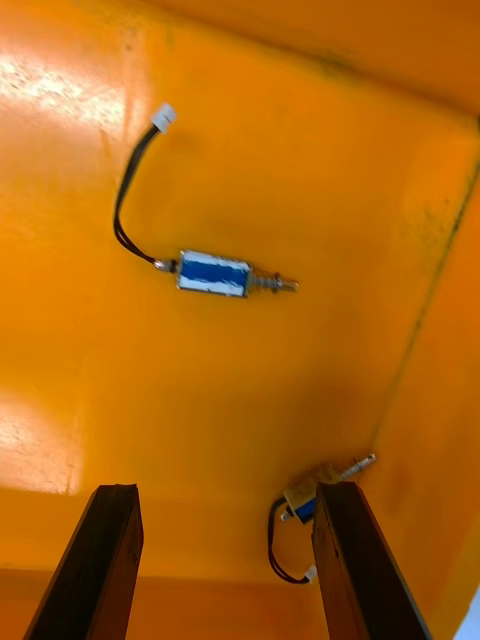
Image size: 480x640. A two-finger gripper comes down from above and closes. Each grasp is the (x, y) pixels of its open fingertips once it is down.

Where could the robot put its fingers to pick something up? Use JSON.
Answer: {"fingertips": [[205, 313], [220, 227]]}

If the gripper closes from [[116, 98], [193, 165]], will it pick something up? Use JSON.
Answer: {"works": true}

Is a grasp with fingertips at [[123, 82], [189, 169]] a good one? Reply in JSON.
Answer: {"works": true}

